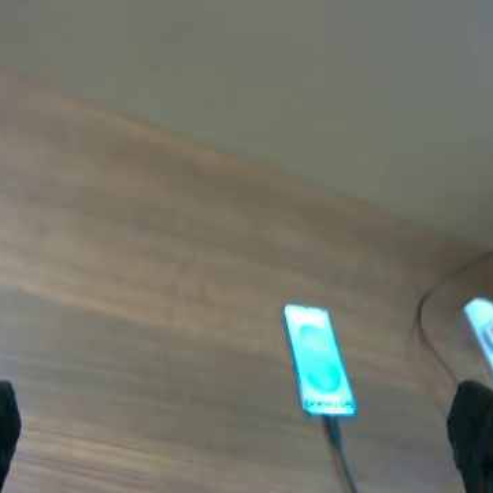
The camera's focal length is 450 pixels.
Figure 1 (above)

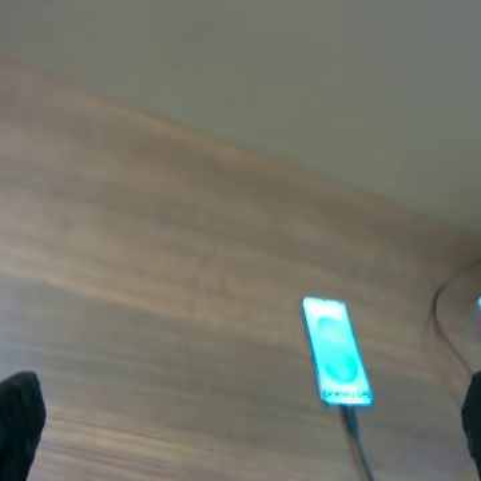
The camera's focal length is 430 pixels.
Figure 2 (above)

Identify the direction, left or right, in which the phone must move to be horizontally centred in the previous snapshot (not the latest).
left
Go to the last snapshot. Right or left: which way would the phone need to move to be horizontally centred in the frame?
left
